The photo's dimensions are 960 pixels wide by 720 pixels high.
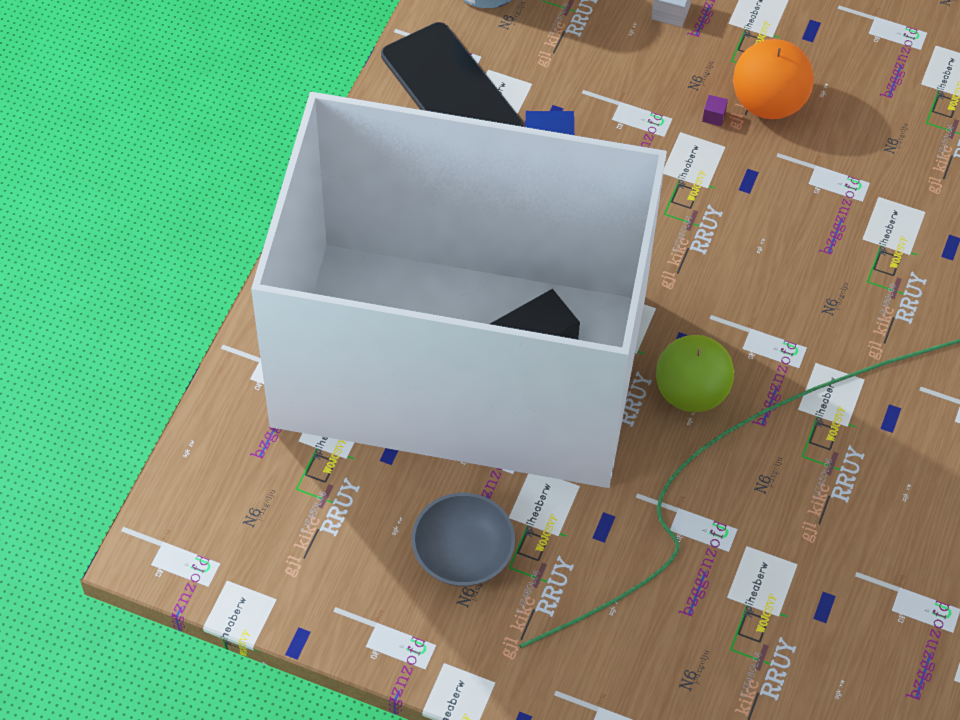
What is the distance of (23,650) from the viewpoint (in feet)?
8.367

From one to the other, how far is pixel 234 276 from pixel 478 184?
987mm

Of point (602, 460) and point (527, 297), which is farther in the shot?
point (527, 297)

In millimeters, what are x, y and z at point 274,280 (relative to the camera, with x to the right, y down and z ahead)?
(-167, -65, 1792)

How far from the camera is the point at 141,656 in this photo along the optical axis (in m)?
2.549

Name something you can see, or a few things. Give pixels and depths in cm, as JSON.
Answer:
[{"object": "cube", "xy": [715, 110], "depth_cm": 208.2}]

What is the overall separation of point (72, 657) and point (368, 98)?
824 millimetres

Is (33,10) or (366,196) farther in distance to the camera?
(33,10)

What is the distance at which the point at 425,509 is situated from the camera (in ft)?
6.075

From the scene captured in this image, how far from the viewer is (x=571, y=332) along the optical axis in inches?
76.44

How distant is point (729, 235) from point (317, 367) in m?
0.441

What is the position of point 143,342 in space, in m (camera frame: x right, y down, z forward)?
(-0.423, -0.022, 2.770)

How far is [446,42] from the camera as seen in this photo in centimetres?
213.4

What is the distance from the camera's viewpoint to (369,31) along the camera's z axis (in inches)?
119.56

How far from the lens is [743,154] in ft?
6.823

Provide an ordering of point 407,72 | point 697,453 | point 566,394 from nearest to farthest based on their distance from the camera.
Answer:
point 566,394, point 697,453, point 407,72

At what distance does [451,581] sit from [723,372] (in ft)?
0.980

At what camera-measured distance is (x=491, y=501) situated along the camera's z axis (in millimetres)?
1857
